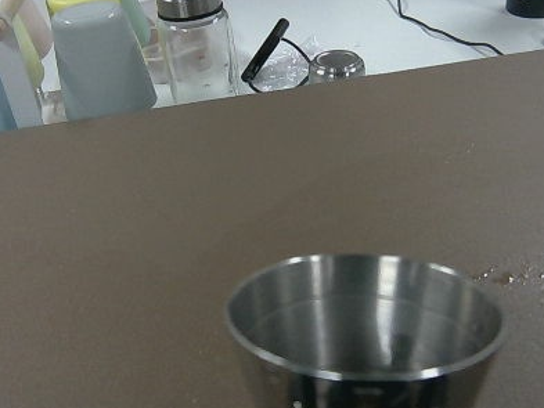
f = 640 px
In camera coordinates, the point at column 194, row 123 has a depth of 452 mm.
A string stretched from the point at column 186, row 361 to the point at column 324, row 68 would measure 409 mm.
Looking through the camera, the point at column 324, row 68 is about 627 mm away.
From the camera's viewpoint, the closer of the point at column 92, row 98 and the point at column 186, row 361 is the point at column 186, row 361.
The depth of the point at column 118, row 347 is 293 mm.
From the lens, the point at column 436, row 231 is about 334 mm away.
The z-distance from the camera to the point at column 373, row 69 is 734 mm.
